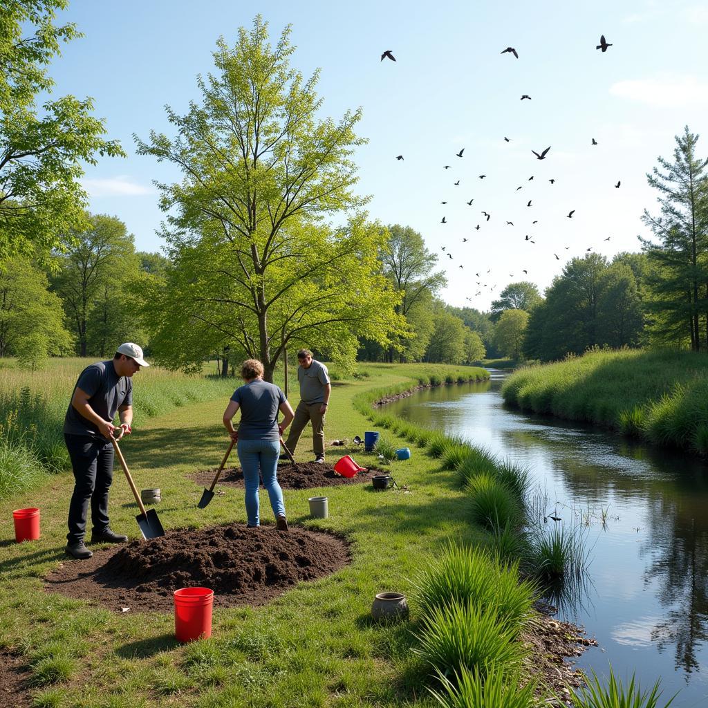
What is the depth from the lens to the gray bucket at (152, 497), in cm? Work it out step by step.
Opposite edges: (141, 496), (161, 496)
Real span across the view ≈ 31.3 cm
Span in the image = 161 - 141 = 20 px
Focal length ≈ 550 px
Depth = focal length * real span / span in the image = 550 * 31.3 / 20 = 860.8 cm
